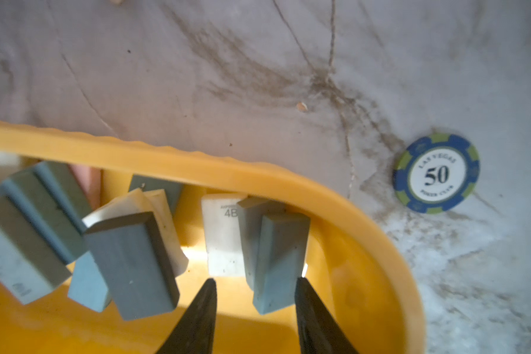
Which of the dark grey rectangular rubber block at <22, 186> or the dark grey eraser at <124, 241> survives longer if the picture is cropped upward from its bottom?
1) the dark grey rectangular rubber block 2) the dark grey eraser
1) the dark grey rectangular rubber block
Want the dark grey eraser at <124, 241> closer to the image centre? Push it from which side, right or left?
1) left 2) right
1) left
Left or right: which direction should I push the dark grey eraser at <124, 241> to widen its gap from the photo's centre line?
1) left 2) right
1) left
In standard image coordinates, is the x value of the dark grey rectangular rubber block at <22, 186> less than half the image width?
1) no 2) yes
2) yes
